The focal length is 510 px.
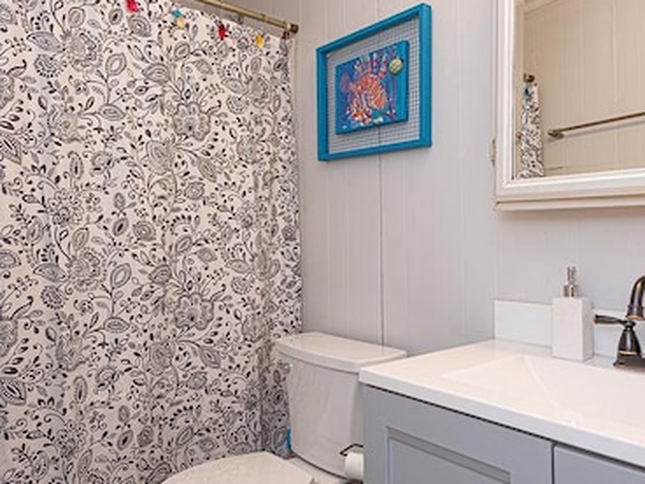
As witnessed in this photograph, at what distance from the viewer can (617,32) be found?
1052 millimetres

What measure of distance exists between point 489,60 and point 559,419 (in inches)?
37.7

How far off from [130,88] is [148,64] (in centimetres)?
11

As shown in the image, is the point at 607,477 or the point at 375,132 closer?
the point at 607,477

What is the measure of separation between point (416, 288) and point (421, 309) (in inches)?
2.6

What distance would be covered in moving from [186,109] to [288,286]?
0.74 m

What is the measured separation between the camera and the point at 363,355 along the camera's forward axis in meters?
1.50

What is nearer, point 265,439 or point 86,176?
point 86,176

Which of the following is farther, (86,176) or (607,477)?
(86,176)

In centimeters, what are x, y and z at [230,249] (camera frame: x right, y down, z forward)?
(-33, 3, 188)

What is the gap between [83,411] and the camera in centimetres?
152

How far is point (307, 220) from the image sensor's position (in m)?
2.04

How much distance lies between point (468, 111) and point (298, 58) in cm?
92

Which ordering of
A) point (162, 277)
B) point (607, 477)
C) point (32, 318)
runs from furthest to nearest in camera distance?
point (162, 277) > point (32, 318) > point (607, 477)

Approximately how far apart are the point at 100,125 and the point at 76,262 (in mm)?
419

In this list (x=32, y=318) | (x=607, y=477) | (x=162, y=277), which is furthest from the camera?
(x=162, y=277)

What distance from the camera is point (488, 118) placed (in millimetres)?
1345

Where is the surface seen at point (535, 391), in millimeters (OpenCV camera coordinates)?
(444, 313, 1052)

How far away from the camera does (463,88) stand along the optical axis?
1410 millimetres

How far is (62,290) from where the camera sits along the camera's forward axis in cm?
148

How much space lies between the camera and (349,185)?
1.82 metres

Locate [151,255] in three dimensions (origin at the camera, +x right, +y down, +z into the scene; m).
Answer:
(-0.55, 0.04, 1.67)

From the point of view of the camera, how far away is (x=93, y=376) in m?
1.54
